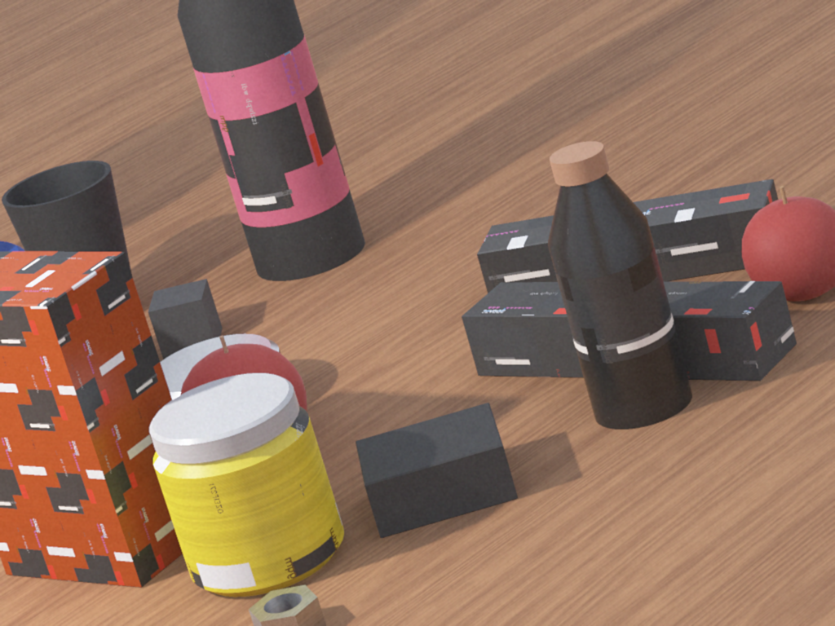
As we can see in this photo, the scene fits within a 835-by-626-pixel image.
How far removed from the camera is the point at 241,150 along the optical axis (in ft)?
6.620

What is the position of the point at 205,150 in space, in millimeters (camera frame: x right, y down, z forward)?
(-163, -124, 2362)

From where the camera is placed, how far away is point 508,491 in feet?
5.399

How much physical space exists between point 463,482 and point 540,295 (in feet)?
0.626

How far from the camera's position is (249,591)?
1.618 m

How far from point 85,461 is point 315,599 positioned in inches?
6.52

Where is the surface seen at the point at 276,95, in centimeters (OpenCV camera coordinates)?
(-9.2, -14.1, 200.1)

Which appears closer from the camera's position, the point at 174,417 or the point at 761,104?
the point at 174,417

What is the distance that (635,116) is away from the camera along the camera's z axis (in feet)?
7.109

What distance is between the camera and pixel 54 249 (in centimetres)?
202.5

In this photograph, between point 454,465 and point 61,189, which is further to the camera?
point 61,189

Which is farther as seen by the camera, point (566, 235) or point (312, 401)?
point (312, 401)

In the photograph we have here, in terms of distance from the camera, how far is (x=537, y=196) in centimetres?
207.2

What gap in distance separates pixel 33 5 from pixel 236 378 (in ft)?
4.394

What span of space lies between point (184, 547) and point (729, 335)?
0.322 m

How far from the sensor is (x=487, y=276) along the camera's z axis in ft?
6.225

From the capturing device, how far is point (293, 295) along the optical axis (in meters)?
2.022
